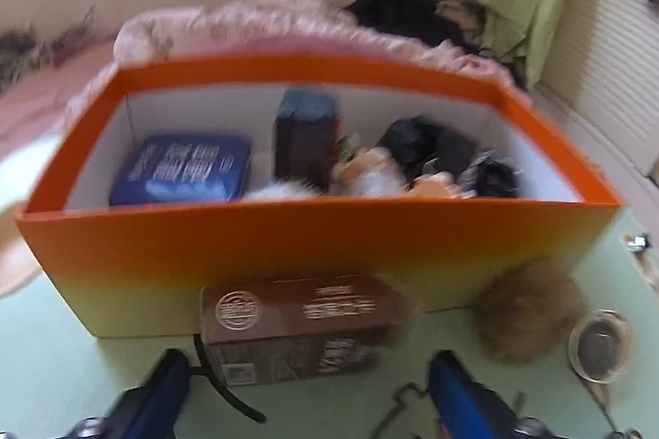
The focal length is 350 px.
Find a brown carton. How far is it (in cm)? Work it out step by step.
Location: (291, 330)
Opposite edges: (200, 338), (408, 311)
Span in pixels = √((408 - 200)² + (338 - 311)²) = 210 px
Real span ≈ 6.5 cm
Depth = focal length × real span / span in pixels = 350 × 6.5 / 210 = 10.8 cm
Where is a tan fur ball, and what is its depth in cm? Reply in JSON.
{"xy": [528, 312], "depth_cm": 13.1}
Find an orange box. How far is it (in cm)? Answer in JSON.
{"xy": [309, 243], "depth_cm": 10.3}
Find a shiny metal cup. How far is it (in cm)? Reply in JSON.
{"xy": [599, 344], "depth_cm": 14.5}
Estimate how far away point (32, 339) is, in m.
0.132
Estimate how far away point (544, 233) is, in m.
0.118
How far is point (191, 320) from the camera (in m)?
0.134
